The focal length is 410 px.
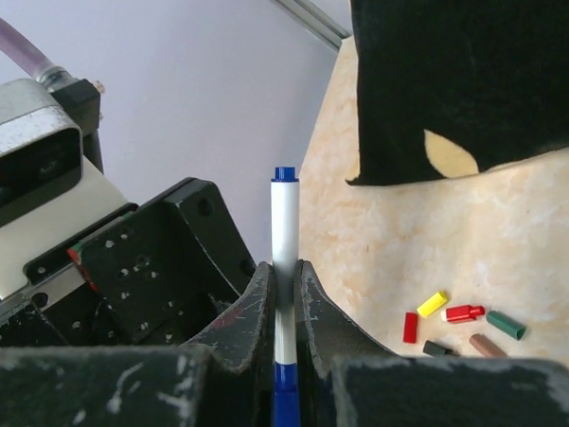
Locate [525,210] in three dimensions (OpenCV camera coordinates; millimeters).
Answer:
(219, -3, 361)

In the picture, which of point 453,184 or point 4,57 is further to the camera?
point 4,57

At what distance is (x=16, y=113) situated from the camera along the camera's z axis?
127 millimetres

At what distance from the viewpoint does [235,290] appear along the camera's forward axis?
173 mm

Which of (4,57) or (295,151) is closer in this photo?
(4,57)

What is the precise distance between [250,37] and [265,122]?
0.145m

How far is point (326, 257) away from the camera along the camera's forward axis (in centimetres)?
56.7

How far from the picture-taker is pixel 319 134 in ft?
2.280

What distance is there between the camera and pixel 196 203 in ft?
0.562

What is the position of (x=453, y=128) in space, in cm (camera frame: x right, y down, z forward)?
(15.9, -8.0, 37.6)

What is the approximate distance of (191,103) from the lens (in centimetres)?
65.2

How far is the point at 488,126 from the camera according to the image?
36.2 centimetres

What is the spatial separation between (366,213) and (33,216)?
0.423 meters

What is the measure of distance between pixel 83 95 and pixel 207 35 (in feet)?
1.903

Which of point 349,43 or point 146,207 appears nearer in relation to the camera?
point 146,207

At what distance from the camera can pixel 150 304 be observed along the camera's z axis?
0.562 ft

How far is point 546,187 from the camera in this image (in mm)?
353

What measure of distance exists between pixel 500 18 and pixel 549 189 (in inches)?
6.28

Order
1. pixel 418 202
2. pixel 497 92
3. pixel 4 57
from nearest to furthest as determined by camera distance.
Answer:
pixel 497 92, pixel 418 202, pixel 4 57

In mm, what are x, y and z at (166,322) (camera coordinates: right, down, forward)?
(-51, 47, 177)

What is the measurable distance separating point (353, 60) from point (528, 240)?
46.0 centimetres

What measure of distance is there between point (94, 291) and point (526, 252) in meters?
0.341

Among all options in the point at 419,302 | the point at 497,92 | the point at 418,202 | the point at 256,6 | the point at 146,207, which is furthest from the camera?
the point at 256,6
